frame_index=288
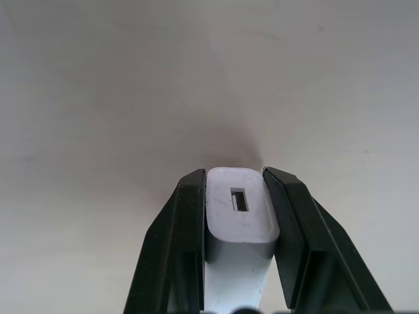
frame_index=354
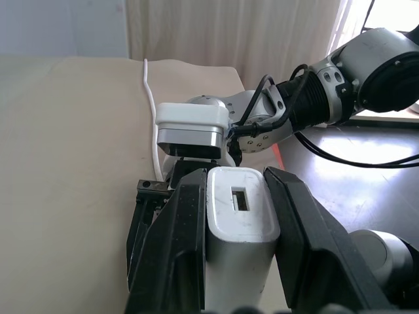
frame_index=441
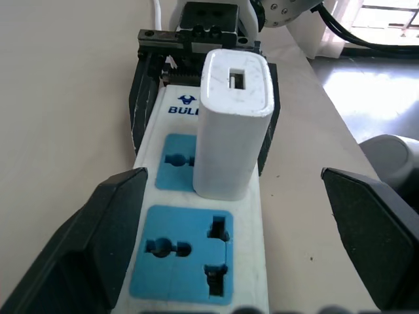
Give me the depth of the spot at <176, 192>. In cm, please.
10.8
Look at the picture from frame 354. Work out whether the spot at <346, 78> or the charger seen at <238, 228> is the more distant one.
spot at <346, 78>
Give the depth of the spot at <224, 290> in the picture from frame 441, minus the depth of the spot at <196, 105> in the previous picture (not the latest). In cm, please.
-7.5
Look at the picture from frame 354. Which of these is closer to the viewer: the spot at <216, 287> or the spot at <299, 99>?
spot at <216, 287>
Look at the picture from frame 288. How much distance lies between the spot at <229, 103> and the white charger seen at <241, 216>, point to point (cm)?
3.9
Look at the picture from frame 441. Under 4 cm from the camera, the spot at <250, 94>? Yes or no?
no
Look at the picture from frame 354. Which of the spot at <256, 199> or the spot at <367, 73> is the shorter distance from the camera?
spot at <256, 199>
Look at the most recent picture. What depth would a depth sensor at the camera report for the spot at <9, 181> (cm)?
14.1
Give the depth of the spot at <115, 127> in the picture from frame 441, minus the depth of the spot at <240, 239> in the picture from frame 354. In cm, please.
10.4
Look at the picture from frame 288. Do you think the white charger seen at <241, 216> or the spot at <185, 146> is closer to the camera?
white charger seen at <241, 216>
